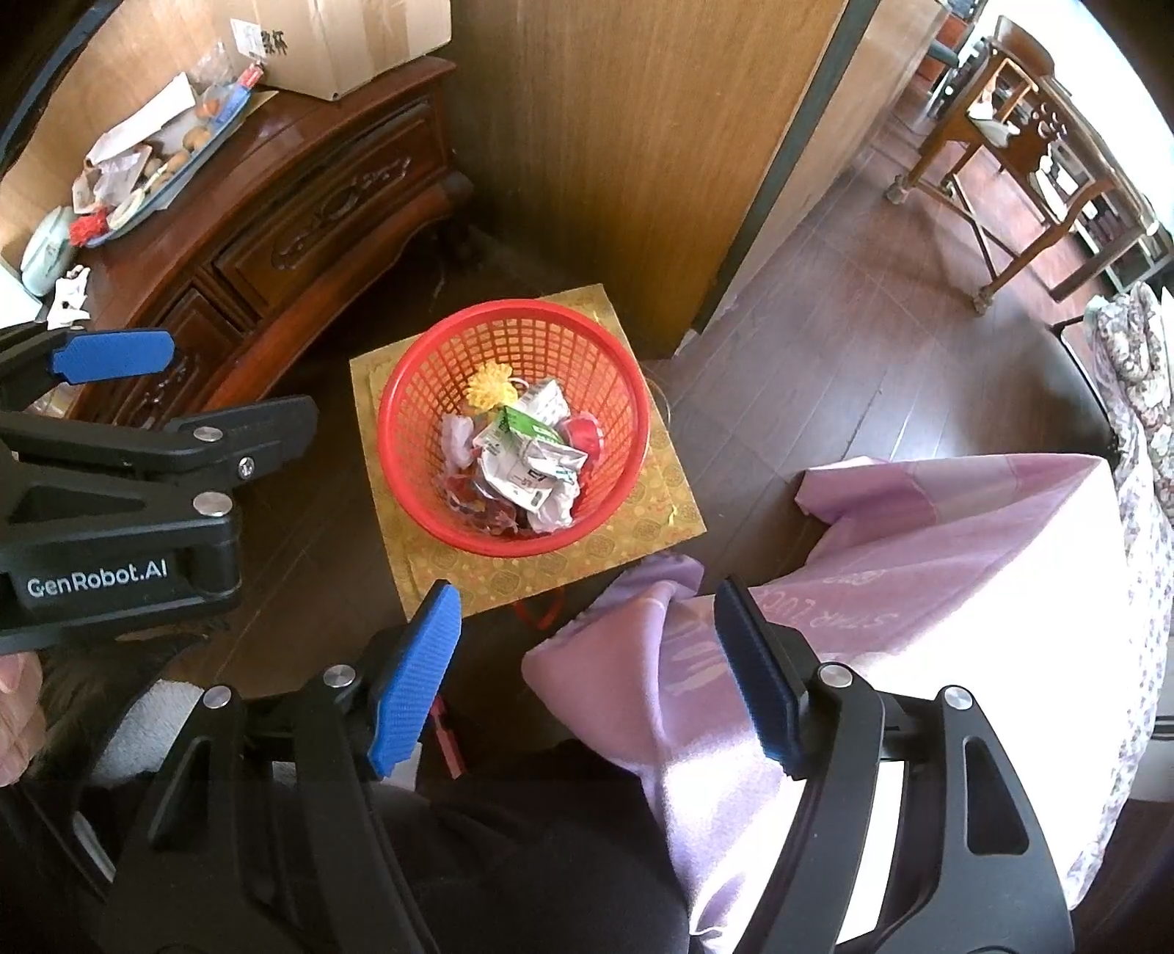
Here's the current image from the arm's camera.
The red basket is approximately 212 millimeters in width.
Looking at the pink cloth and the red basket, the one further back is the red basket.
